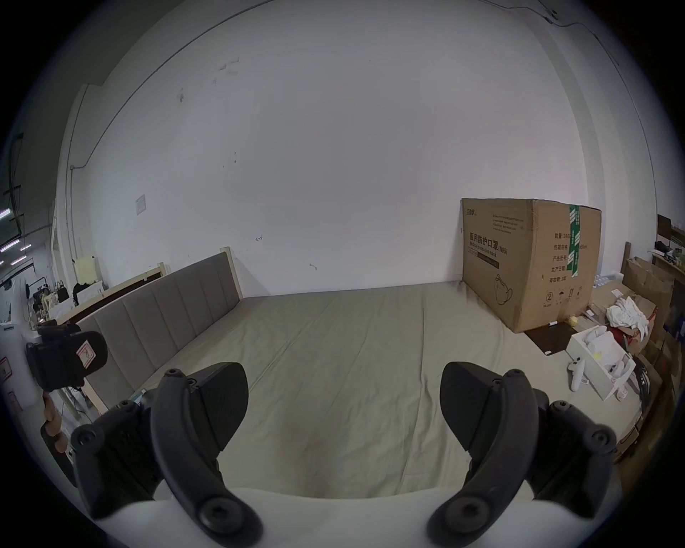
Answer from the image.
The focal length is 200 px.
The depth of the spot at pixel x=437, y=233 is 1.076 m.
The distance from the camera to the spot at pixel x=458, y=392 is 0.073 m.
Depth comparison of the spot at pixel x=387, y=121 and the spot at pixel x=267, y=282: the farther is the spot at pixel x=267, y=282.
Between the spot at pixel x=170, y=254 and the spot at pixel x=248, y=165, the one closer to the camera is the spot at pixel x=248, y=165.
Taking depth into account, the spot at pixel x=170, y=254 and the spot at pixel x=267, y=282 are 1.027 m apart.
Going straight from the spot at pixel x=387, y=121 to the spot at pixel x=458, y=392 covers 1.238 m.
The direct distance between the spot at pixel x=363, y=245 and the spot at pixel x=437, y=233 works out to 0.440 m.
From where the picture was taken, the spot at pixel x=363, y=245 is about 1.154 m away.
